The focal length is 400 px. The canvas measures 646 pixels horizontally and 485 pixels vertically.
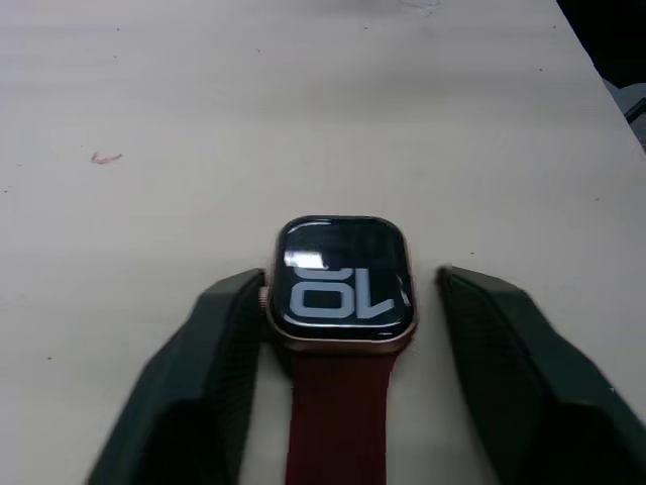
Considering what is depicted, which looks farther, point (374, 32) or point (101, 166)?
point (374, 32)

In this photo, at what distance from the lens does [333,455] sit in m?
0.08

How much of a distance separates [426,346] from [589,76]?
0.16 m

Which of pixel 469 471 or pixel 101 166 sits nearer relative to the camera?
pixel 469 471

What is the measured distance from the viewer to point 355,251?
9.7 centimetres

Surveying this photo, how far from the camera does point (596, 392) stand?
59 mm

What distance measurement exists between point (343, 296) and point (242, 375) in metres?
0.03

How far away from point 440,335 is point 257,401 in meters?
0.05

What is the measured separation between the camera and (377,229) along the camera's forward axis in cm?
10.1

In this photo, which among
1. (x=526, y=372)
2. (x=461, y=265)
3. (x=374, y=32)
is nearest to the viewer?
(x=526, y=372)

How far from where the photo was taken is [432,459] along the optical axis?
85 millimetres

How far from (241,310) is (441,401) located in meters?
0.05

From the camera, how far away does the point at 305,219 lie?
10.5 centimetres

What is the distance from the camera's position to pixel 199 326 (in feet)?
0.23

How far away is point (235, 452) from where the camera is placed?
72 millimetres

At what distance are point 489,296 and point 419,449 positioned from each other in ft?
0.12

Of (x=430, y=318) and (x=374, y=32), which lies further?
(x=374, y=32)

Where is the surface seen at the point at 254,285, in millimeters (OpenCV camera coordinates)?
(-15, 10, 93)

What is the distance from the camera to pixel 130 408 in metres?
0.06

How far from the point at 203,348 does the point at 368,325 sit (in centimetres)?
3.4

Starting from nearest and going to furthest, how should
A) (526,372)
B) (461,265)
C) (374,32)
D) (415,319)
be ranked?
1. (526,372)
2. (415,319)
3. (461,265)
4. (374,32)

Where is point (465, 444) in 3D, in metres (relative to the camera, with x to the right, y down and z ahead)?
(0.033, 0.046, 0.089)

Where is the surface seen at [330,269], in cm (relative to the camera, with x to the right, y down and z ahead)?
(0.3, 0.6, 9.3)
